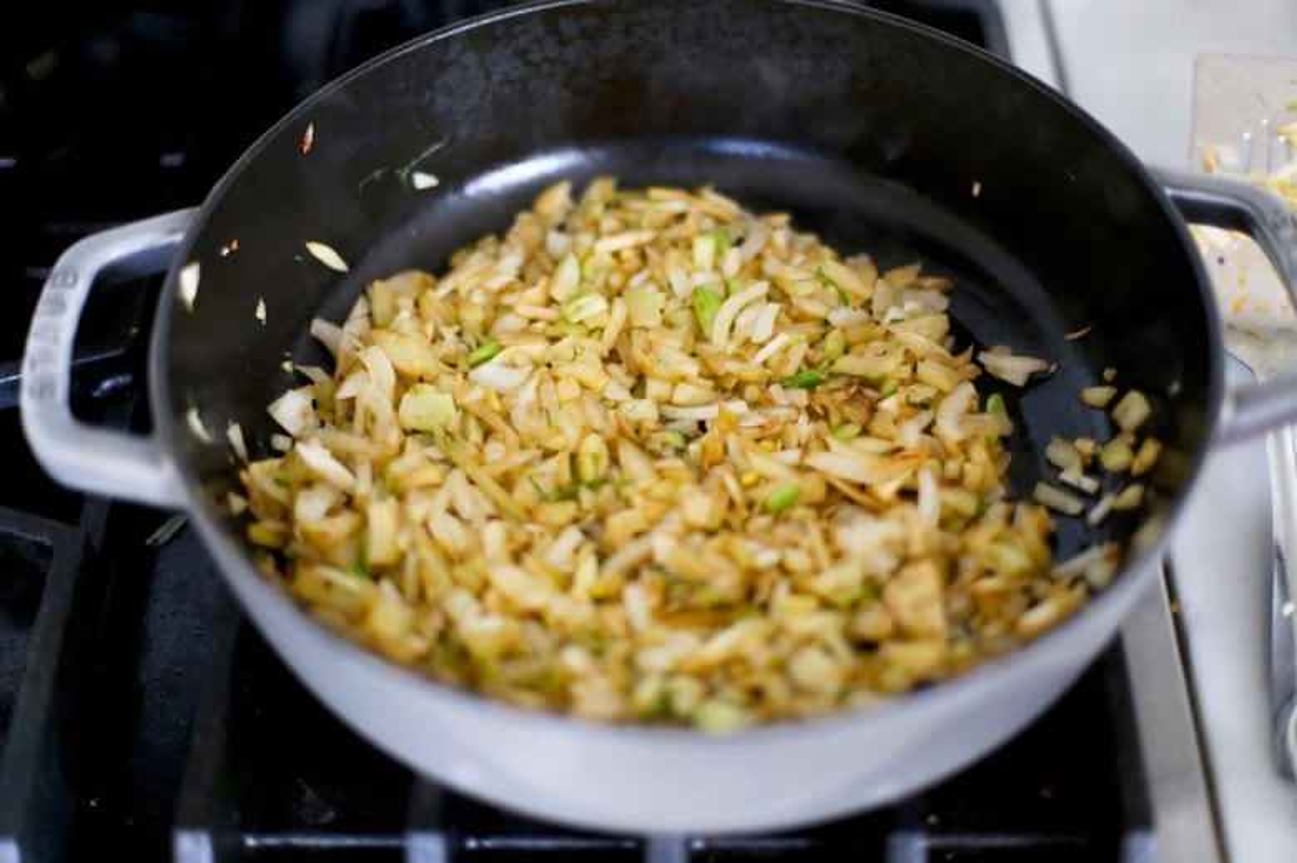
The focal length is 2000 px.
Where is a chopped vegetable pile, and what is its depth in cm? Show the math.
Position in the image: (665, 471)
Edge pixels: (246, 464), (1131, 504)
Size in the image = √((1131 − 246)² + (504 − 464)²) = 886 px
Actual size ≈ 25.8 cm
Depth = focal length × actual size / size in the image = 2000 × 25.8 / 886 = 58.2 cm
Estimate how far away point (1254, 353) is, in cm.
63.6
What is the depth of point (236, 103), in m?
0.748
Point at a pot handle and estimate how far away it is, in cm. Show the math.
Position in the image: (55, 356)
Edge pixels: (88, 489), (102, 233)
Size in the image = √((102 − 88)² + (489 − 233)²) = 256 px
Actual size ≈ 6.4 cm
Depth = focal length × actual size / size in the image = 2000 × 6.4 / 256 = 50.0 cm
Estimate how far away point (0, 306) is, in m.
0.692
